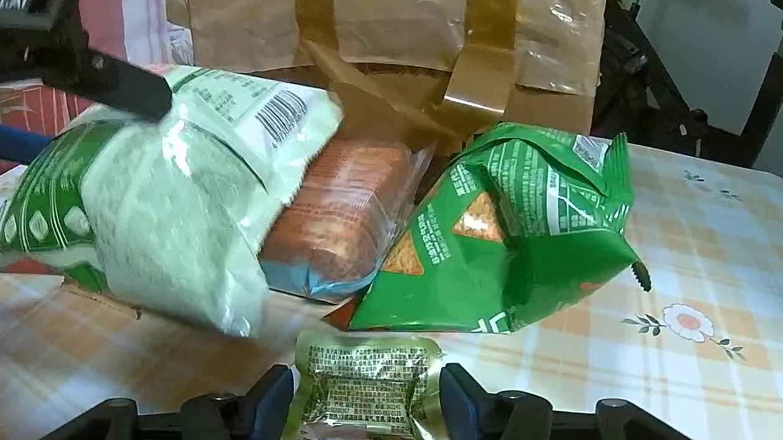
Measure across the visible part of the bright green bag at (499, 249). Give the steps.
Physical size ≈ 9.0 cm
Edge pixels: (498, 332), (501, 124)
Size in the image = sqrt((501 - 498)^2 + (332 - 124)^2) = 208 px
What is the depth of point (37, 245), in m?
0.156
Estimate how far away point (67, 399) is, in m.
0.168
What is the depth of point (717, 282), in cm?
21.9
